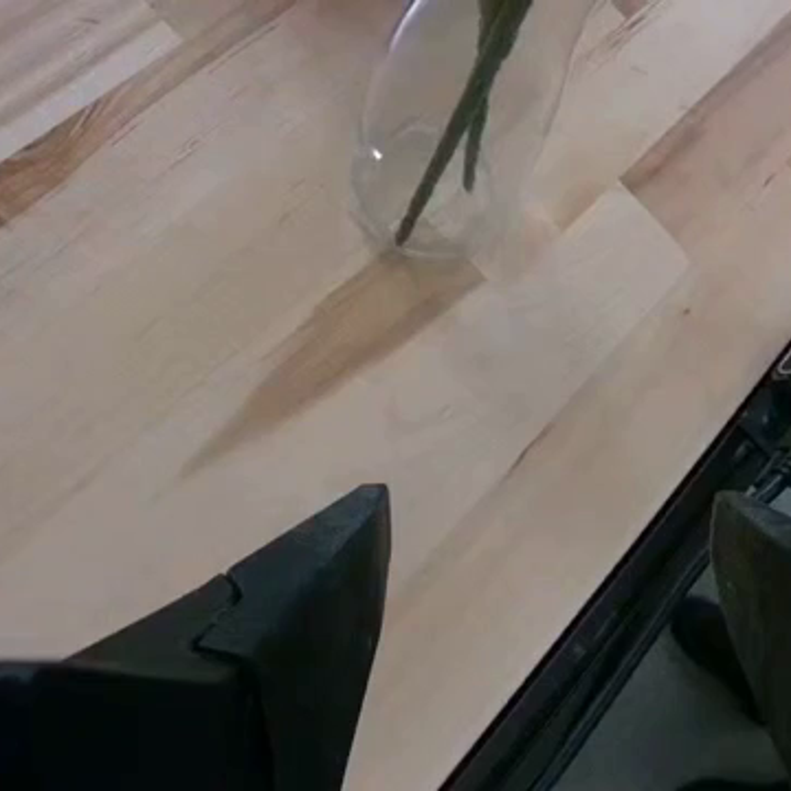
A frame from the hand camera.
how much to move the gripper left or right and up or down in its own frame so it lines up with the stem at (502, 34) left 0.3 inches; up 3.1 inches
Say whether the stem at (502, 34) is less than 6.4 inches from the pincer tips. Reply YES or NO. YES
